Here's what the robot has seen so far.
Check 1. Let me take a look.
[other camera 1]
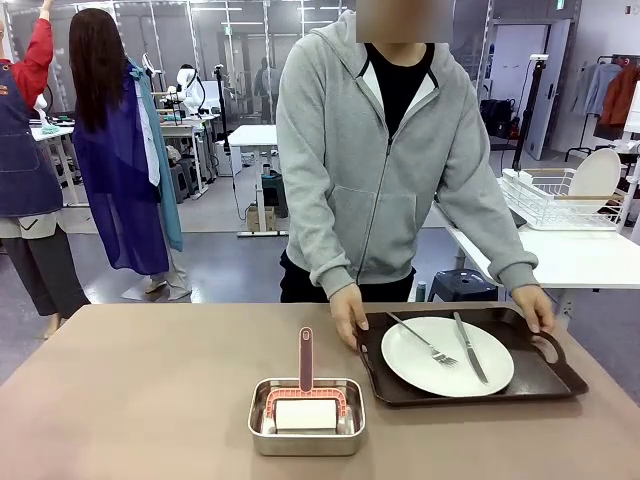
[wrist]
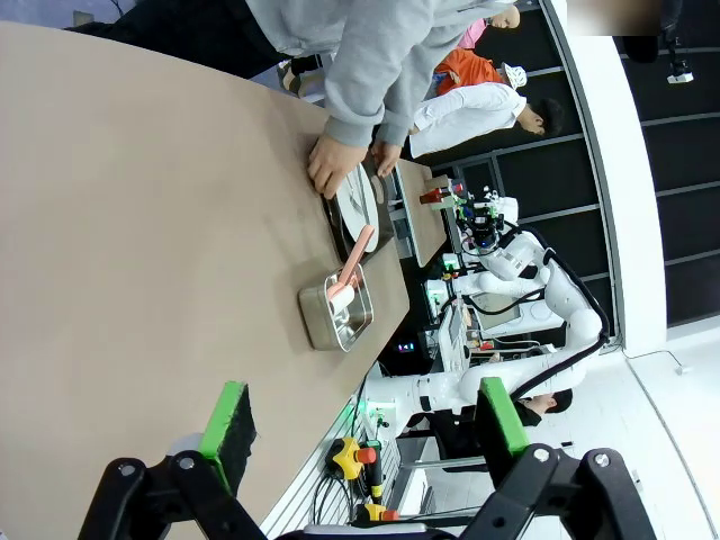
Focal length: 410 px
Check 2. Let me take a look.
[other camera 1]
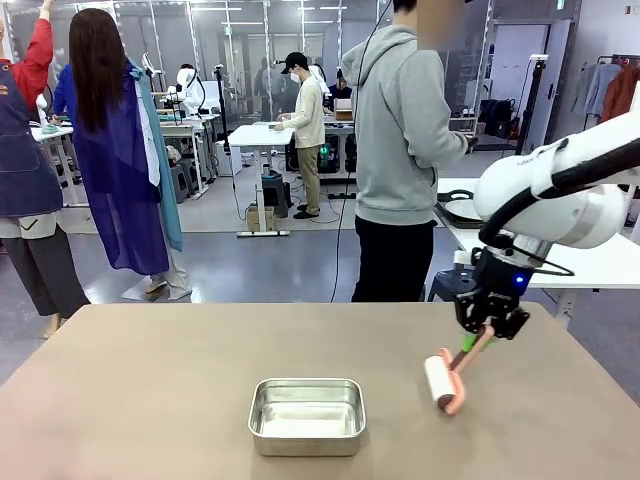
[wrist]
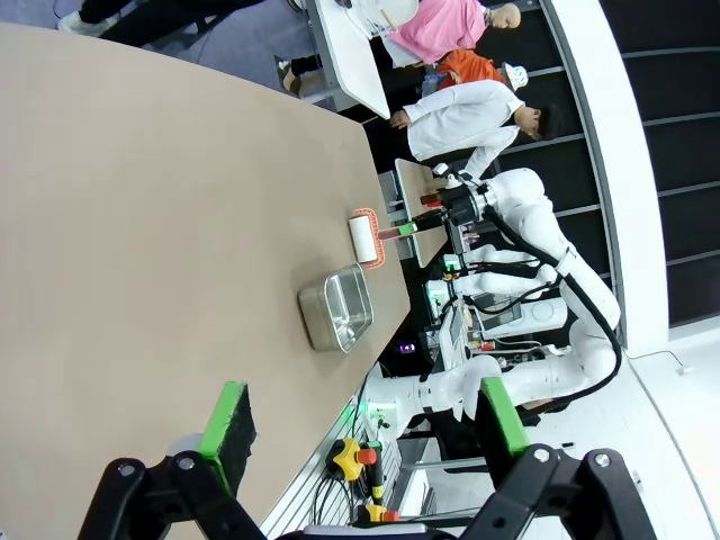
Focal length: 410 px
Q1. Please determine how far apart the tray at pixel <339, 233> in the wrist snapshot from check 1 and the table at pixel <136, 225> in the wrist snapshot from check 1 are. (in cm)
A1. 49.9 cm

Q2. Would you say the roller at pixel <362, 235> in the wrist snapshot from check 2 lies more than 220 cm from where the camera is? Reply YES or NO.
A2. NO

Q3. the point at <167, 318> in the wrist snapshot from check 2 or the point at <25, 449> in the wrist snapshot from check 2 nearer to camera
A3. Pretty sure it's the point at <25, 449> in the wrist snapshot from check 2.

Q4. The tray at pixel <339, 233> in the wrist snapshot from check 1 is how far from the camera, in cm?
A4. 82.9 cm or so.

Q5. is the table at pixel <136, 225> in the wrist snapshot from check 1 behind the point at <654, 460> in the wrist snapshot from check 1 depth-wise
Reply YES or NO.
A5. NO

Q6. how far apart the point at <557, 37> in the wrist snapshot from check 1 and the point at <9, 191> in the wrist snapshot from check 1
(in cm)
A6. Around 491.5 cm, point to point.

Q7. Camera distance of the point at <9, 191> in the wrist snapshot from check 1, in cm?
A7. Maybe 23.4 cm.

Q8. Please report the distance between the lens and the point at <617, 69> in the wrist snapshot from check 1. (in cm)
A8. I'd estimate 339.8 cm.

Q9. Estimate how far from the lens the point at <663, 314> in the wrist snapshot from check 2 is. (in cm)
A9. 380.3 cm, roughly.

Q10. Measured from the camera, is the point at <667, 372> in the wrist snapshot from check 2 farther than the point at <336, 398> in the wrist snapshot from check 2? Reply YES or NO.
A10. YES

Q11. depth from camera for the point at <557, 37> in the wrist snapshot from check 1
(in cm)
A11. 361.1 cm from the camera.

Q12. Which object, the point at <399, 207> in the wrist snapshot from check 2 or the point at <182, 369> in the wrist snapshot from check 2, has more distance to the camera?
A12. That's the point at <399, 207> in the wrist snapshot from check 2.

